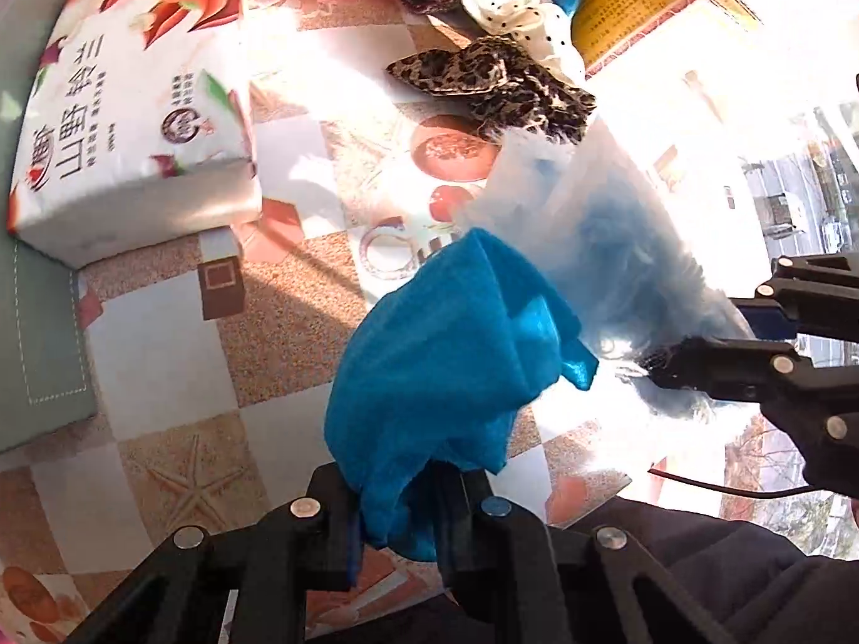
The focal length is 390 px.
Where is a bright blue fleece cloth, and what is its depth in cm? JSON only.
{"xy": [445, 373], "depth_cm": 7.4}
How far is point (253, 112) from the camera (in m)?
0.159
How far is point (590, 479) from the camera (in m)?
0.196
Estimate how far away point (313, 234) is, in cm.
16.8
